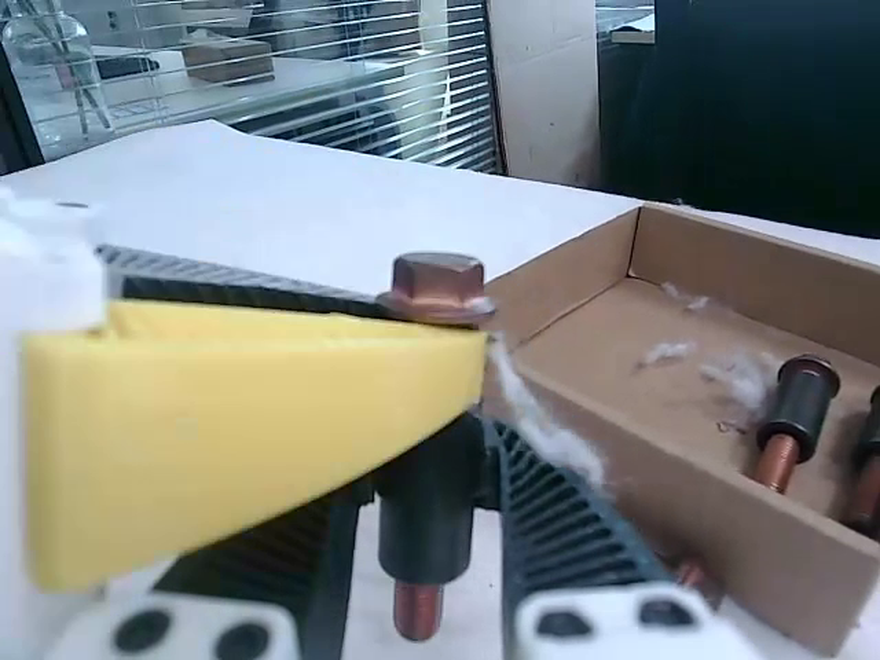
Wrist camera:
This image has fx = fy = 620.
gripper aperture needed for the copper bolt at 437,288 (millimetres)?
The copper bolt at 437,288: about 18 millimetres.
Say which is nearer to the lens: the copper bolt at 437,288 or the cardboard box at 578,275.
the copper bolt
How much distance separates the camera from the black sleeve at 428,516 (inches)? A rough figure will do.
Roughly 5 inches.
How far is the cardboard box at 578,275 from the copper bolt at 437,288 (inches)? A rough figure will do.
About 9 inches.
